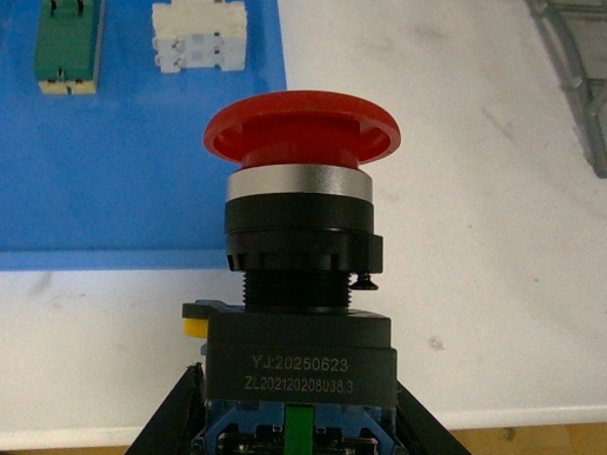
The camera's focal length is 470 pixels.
The red button seen at (x=301, y=135) is roughly 1.1cm across.
